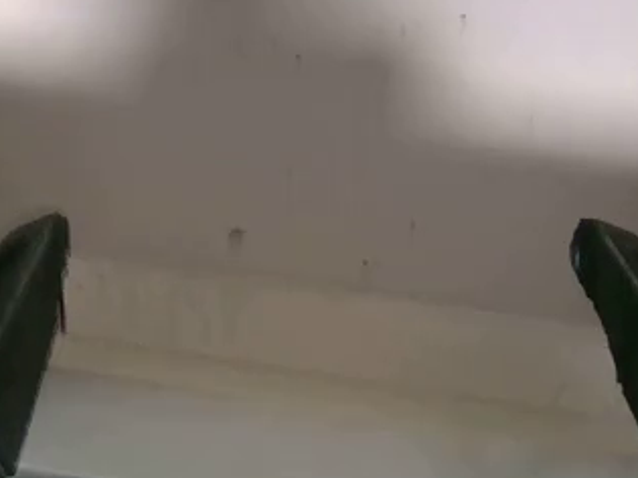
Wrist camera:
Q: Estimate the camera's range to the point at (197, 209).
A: 29.6 cm
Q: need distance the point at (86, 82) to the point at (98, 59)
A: 1.2 cm
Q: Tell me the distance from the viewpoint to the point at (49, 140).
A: 29.4 cm
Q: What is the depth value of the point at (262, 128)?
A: 30.0 cm
